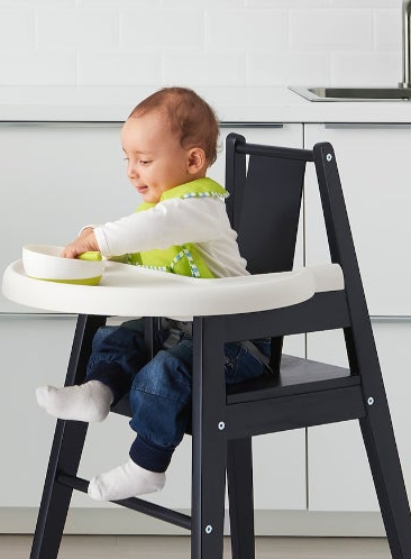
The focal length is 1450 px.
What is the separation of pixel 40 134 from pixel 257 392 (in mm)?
1235

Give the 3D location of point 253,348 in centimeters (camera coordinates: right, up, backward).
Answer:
(7, -11, -225)

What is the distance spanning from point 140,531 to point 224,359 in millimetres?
1373

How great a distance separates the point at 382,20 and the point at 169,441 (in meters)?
1.97

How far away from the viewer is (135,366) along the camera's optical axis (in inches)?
88.4

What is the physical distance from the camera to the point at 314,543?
3.28m

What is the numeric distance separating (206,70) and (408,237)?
0.84 metres

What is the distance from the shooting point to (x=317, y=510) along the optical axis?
3.25 m

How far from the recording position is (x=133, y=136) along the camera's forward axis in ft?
7.24

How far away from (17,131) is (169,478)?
0.84 metres

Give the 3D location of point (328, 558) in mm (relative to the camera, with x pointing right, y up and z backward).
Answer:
(272, -615, -3177)

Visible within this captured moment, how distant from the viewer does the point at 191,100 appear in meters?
2.21

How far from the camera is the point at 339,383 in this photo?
7.21 feet

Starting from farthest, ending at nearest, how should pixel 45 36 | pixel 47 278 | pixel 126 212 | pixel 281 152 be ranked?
pixel 45 36 > pixel 126 212 > pixel 281 152 > pixel 47 278

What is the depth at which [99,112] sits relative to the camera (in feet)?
10.3

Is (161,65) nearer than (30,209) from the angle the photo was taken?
No

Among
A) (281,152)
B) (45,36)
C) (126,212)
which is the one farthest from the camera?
(45,36)

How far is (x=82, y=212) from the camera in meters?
3.17

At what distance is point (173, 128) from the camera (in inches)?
86.3

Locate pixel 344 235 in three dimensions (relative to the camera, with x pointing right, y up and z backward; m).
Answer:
(0.21, 0.07, -2.23)

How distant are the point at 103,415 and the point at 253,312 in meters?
0.31

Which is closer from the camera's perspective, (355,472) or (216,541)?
(216,541)

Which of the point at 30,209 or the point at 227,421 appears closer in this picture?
the point at 227,421
